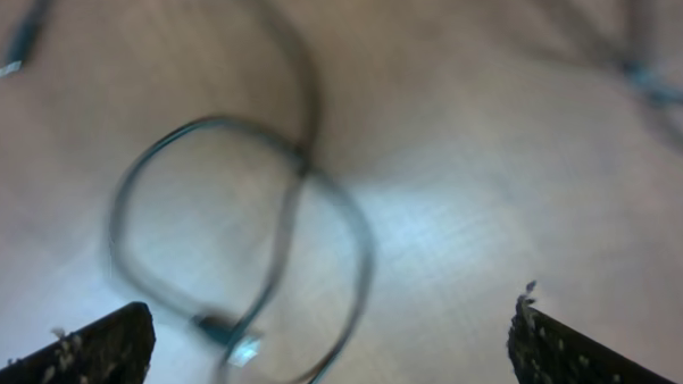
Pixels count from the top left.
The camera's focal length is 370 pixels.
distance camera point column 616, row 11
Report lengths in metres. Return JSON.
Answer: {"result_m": 0.225}
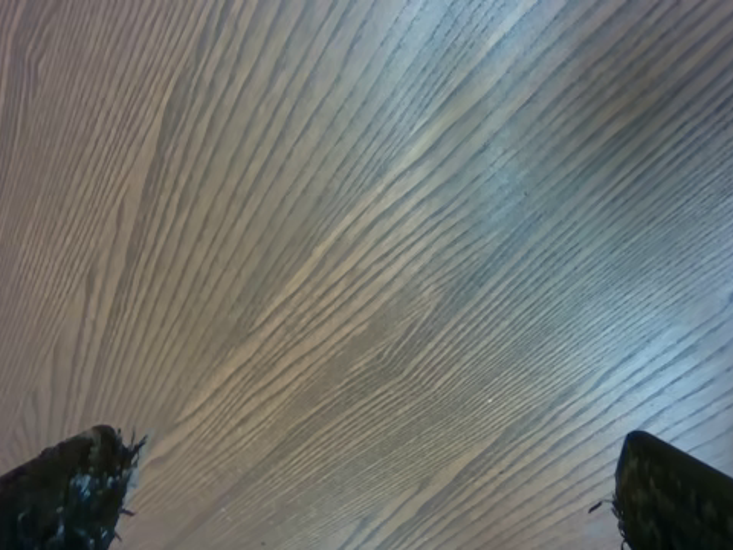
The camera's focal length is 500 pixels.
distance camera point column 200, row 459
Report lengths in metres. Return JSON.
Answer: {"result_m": 0.429}
